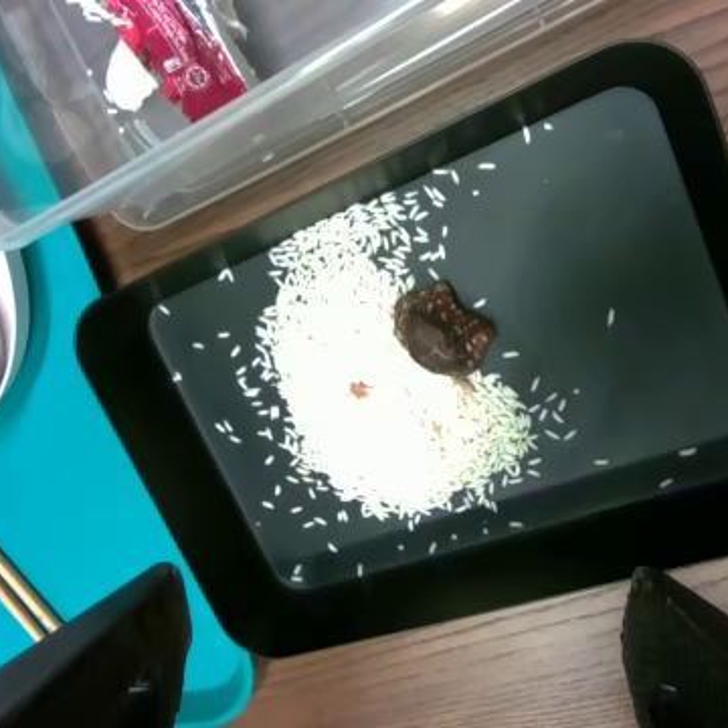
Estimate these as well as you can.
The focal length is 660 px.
Prompt: The black tray at (621, 235) sideways from the fingers: how far?
A: right by 85 millimetres
B: left by 85 millimetres
Response: A

Prompt: Estimate how much forward motion is left before the fingertips come level with the black tray at (621, 235).
A: 185 millimetres
B: 876 millimetres
C: 403 millimetres
Response: A

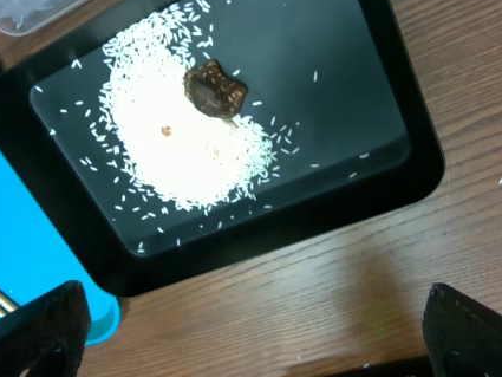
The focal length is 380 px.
Prompt: The black tray at (302, 30) sideways from the fingers: how far?
A: left by 31 millimetres
B: right by 31 millimetres
Response: B

Prompt: Estimate how much forward motion is left before the fingertips come level with the black tray at (302, 30).
A: 343 millimetres
B: 614 millimetres
C: 192 millimetres
Response: C

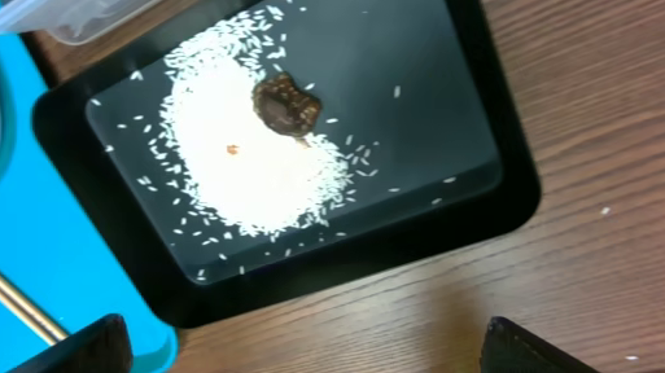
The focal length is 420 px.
Prompt: The wooden chopstick at (0, 288) sideways from the fingers: how far?
A: left by 271 millimetres
B: right by 271 millimetres
Response: A

Prompt: Estimate how much forward motion is left before the fingertips come level with the black tray at (441, 134).
A: 182 millimetres
B: 70 millimetres
C: 113 millimetres
Response: A

